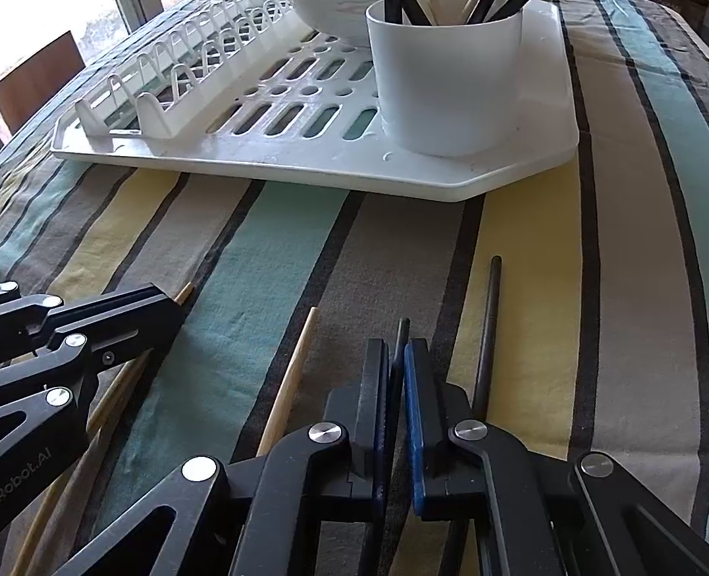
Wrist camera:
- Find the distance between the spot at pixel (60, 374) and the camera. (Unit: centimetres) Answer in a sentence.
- The estimated depth of the spot at pixel (60, 374) from the camera is 9.2 cm.
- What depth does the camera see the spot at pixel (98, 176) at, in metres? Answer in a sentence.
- In this image, the depth of the spot at pixel (98, 176) is roughly 0.230 m.
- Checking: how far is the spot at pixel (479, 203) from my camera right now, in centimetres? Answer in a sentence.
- Relative to the camera, the spot at pixel (479, 203) sits at a depth of 16.6 cm.
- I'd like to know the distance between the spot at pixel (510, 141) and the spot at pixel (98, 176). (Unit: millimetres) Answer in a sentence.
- The actual distance between the spot at pixel (510, 141) and the spot at pixel (98, 176) is close to 255 mm.
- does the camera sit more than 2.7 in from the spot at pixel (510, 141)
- yes
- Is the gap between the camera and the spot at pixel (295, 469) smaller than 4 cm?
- no
